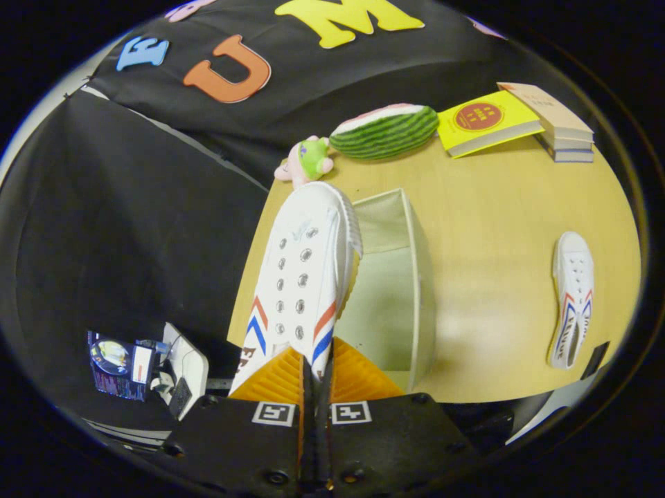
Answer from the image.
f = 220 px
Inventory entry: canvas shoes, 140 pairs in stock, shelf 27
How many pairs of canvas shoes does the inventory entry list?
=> 140 pairs
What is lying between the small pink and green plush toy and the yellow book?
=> A watermelon-shaped item
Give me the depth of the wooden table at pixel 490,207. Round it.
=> Approximately 34cm.
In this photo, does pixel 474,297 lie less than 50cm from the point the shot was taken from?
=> Yes
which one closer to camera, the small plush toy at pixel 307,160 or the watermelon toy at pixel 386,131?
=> The watermelon toy is closest.
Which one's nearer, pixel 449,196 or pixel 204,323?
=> Pixel 449,196.
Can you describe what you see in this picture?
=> Your gripper is holding a white shoe with red and blue stripes above a wooden table that also has a pale open box, a second shoe, books and plush items on it, with colourful letters on a dark cloth behind.
